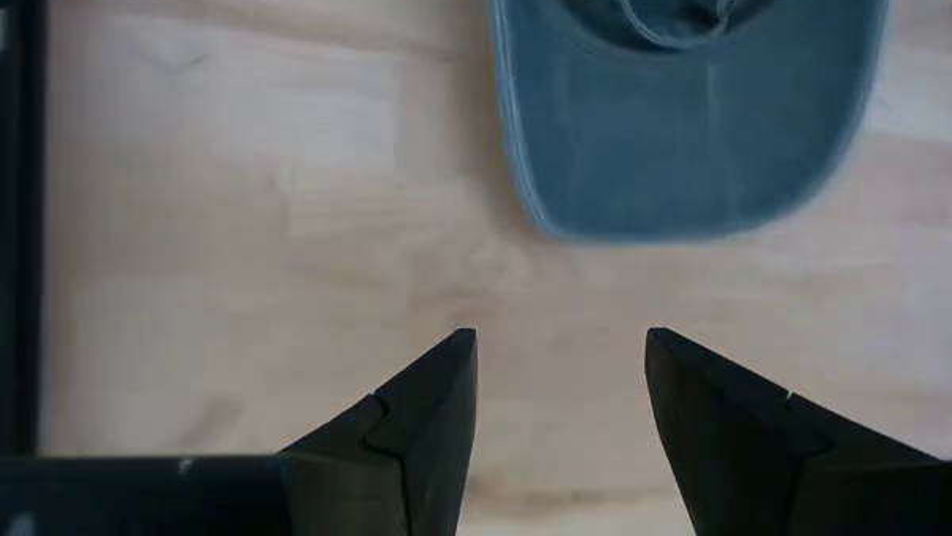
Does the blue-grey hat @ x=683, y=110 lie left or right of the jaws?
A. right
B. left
A. right
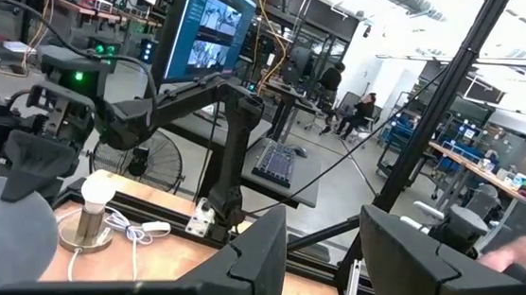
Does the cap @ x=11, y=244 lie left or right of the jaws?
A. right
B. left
B. left
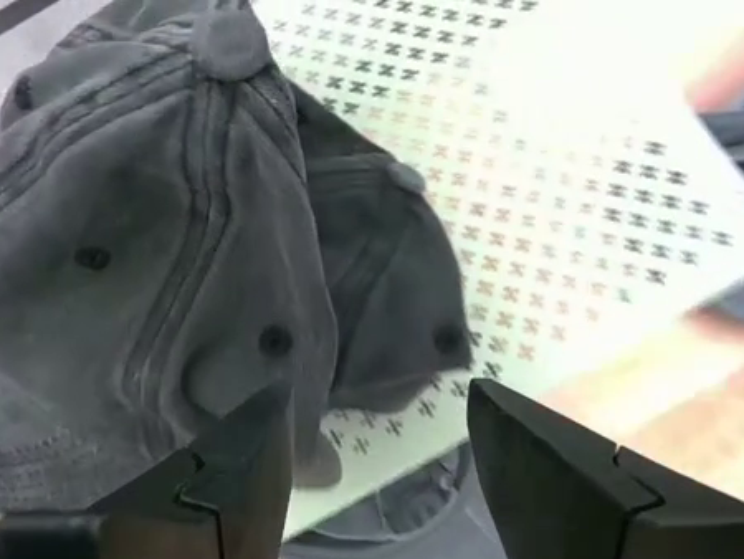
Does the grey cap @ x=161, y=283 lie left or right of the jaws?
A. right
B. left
B. left
